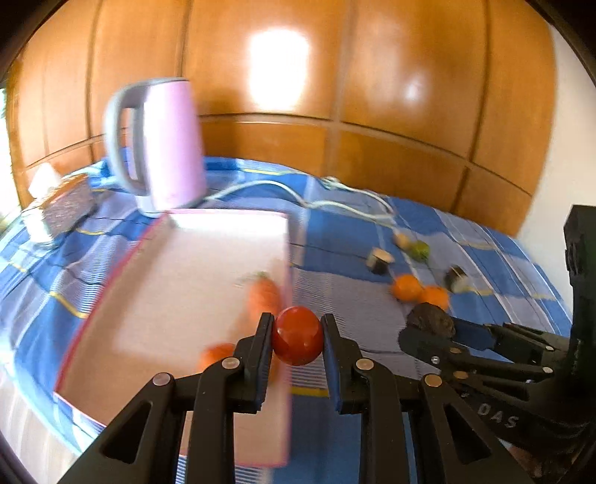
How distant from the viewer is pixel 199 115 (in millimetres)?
437

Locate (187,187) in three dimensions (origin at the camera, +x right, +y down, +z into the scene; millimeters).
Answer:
(-186, -123, 347)

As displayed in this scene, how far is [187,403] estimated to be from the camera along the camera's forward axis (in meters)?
0.063

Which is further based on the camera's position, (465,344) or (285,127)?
(285,127)

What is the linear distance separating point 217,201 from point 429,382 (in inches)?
15.86

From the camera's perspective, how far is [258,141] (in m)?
0.478

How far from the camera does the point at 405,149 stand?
46.0 centimetres

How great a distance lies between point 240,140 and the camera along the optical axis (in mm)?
476

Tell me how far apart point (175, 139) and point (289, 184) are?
26.5 cm

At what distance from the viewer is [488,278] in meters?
0.312

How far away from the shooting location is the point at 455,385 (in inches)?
2.91

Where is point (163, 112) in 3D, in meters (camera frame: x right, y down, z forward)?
(-0.202, -0.223, 0.251)

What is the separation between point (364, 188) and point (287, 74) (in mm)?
333

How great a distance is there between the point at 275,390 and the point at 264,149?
1.621 ft

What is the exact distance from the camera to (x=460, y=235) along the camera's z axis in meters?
0.427

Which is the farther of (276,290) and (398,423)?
(276,290)

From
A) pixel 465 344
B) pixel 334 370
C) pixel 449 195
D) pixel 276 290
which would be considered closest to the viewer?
pixel 334 370

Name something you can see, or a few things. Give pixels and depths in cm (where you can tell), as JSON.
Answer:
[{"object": "pink kettle", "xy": [160, 143], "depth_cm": 27.5}, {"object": "carrot", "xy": [263, 298], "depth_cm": 19.3}, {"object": "pink tray", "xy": [179, 283], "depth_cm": 23.2}, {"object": "red tomato", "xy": [297, 336], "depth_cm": 10.1}, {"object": "white cord", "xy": [335, 203]}, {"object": "small orange fruit", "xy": [216, 354]}]
